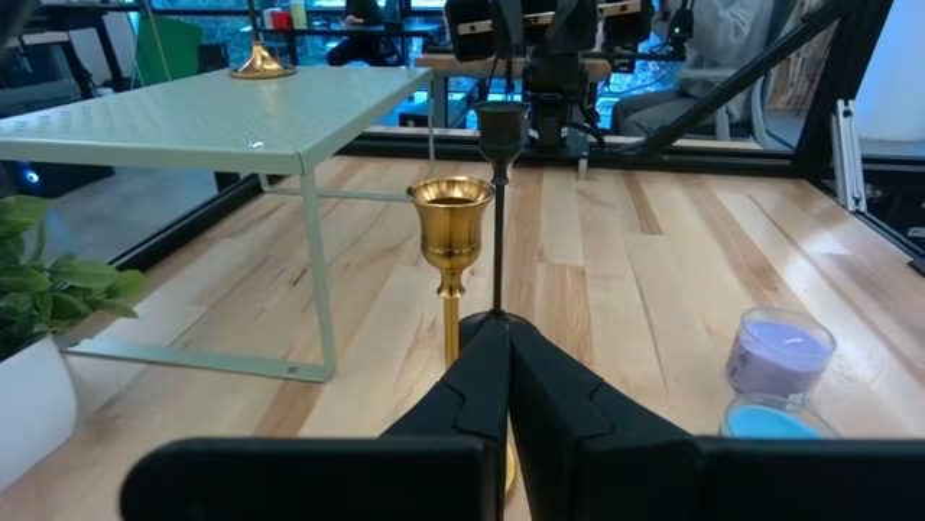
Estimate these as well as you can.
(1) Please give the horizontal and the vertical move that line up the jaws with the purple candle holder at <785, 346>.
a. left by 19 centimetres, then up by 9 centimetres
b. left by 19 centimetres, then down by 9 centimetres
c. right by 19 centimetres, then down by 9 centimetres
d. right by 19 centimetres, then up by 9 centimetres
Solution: c
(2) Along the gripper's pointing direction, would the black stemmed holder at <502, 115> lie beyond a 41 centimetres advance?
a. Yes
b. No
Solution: b
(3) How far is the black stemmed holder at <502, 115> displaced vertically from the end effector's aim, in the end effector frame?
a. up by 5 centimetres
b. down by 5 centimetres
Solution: a
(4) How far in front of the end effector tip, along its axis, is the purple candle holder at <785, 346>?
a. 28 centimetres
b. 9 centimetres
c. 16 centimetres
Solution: c
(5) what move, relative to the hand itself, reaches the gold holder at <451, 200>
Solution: Left by 2 centimetres, then up by 2 centimetres, then forward by 8 centimetres
